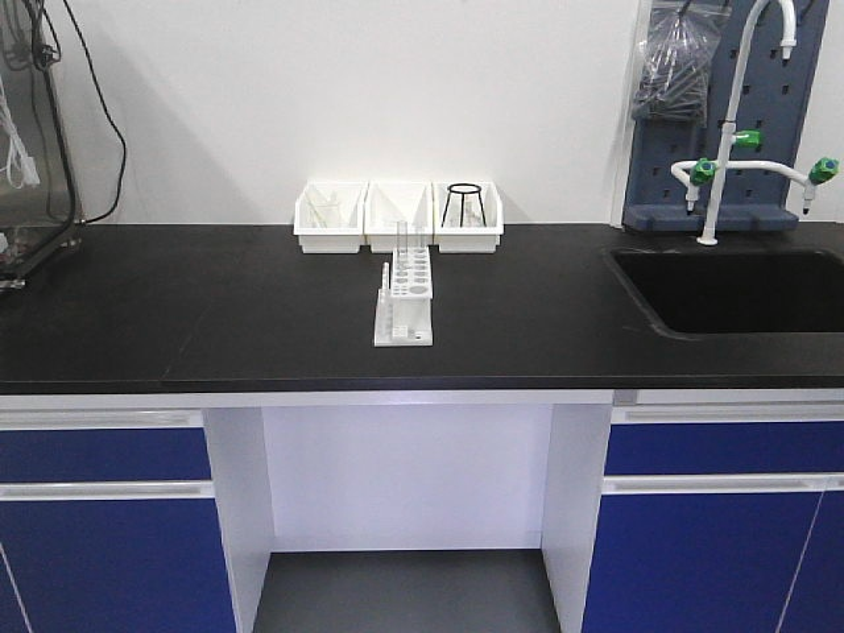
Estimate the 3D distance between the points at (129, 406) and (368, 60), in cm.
94.6
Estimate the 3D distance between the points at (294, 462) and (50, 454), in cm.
56.1
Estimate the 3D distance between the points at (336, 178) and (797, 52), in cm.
109.1
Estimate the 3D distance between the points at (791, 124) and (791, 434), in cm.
84.0
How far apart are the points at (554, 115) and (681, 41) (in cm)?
31.7
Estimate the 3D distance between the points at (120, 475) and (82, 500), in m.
0.092
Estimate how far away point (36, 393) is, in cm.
104.1
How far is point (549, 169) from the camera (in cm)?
161.7
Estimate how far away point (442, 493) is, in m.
1.573
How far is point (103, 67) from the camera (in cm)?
151.9
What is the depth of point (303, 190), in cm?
162.5
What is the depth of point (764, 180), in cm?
160.0
